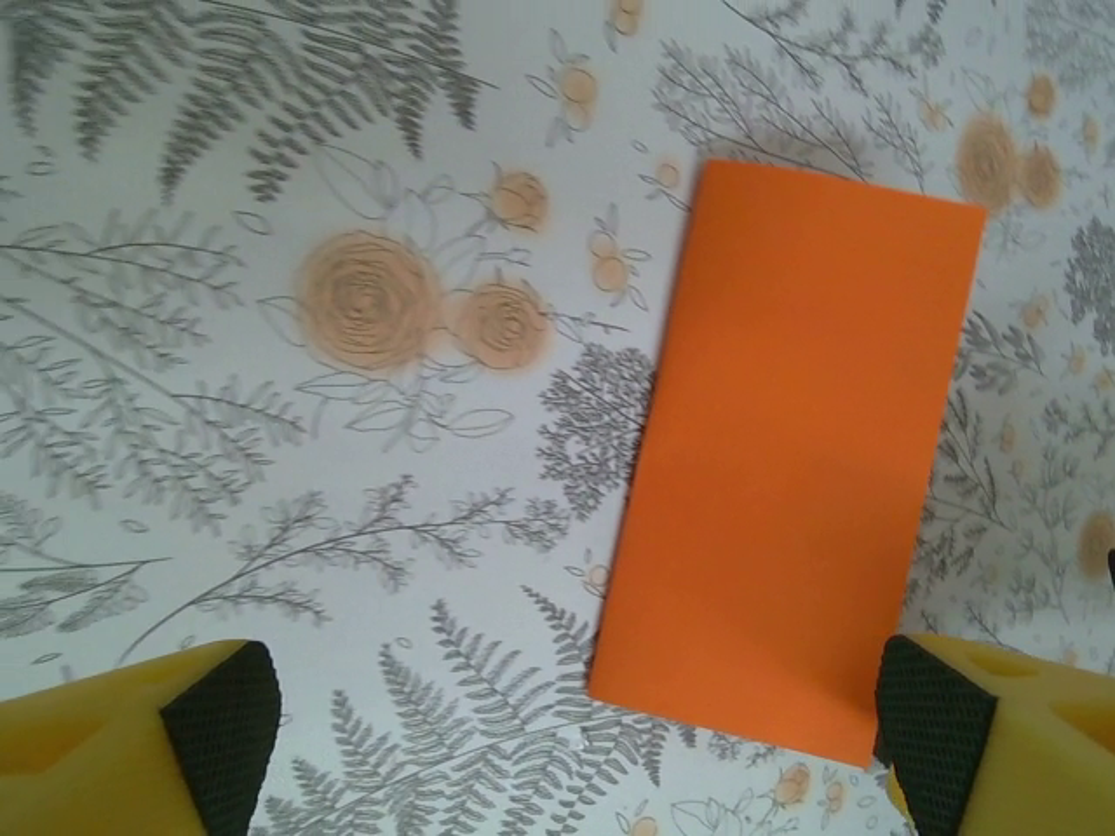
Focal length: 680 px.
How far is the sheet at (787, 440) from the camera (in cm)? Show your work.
Actual span ≈ 19.0 cm
Opposite edges: (726, 733), (843, 180)
Span in pixels = √((843 − 726)² + (733 − 180)²) = 565 px
Distance = focal length × actual span / span in pixels = 680 × 19.0 / 565 = 22.9 cm
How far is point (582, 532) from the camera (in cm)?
22.9
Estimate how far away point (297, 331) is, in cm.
18.6
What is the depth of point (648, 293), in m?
0.235
